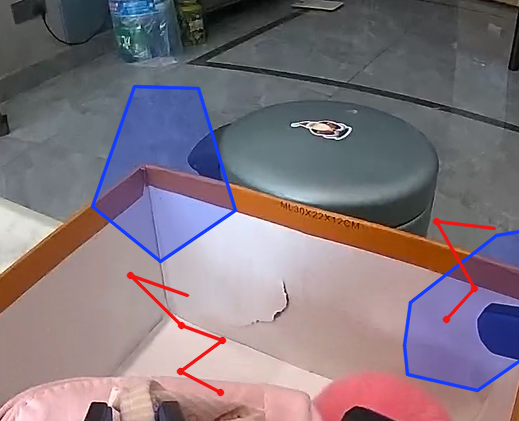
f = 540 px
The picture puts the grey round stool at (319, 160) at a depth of 0.55 m.
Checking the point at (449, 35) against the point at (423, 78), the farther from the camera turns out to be the point at (449, 35).
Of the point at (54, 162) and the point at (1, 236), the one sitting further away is the point at (54, 162).
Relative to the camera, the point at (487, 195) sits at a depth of 1.29 m.
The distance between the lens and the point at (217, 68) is 2.07 m.
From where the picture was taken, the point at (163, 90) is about 1.88 m away.
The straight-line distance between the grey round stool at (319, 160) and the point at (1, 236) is 0.32 m.
